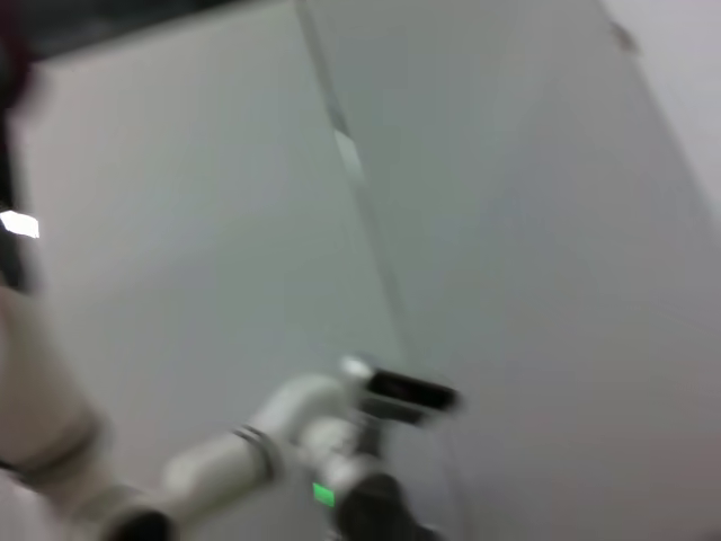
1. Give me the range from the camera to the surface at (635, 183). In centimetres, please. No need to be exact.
I'd say 81 centimetres.
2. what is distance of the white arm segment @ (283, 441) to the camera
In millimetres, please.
About 553 millimetres.
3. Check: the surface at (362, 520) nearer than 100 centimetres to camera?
Yes
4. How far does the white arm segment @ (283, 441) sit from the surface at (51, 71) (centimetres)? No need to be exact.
I get 52 centimetres.
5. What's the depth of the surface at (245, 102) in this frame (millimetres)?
About 783 millimetres.
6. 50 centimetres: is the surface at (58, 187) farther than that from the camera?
Yes
